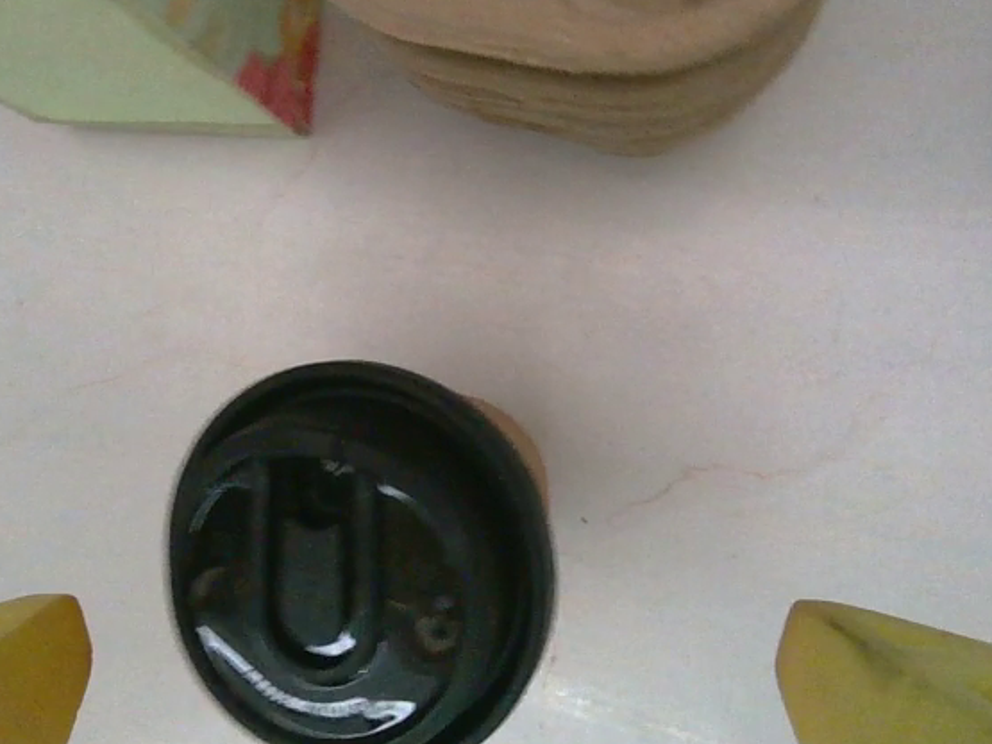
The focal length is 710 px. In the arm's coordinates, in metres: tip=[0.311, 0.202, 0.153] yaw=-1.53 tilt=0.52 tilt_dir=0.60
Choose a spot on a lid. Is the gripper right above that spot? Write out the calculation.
Lid: at (360, 567)
Where the gripper would land: (490, 557)
Offset right in the picture ≈ -0.025 m
Offset up in the picture ≈ -0.003 m
Picture right, in the arm's axes = (cos(yaw), sin(yaw)) = (cos(-1.53), sin(-1.53)) = (0.041, -0.999)
Picture up, in the arm's axes = (-sin(yaw), cos(yaw)) = (0.999, 0.041)
Move = offset right × picture right + offset up × picture up = -0.025 × (0.041, -0.999) + (-0.003) × (0.999, 0.041) = (-0.004, 0.025) m
Target = tip + move = (0.311, 0.202) + (-0.004, 0.025) = (0.307, 0.227) m
Length of the move = √((-0.004)² + 0.025²) = 0.025 m
Lined up (within 0.02 m)? 0.025 ≥ 0.02, so no
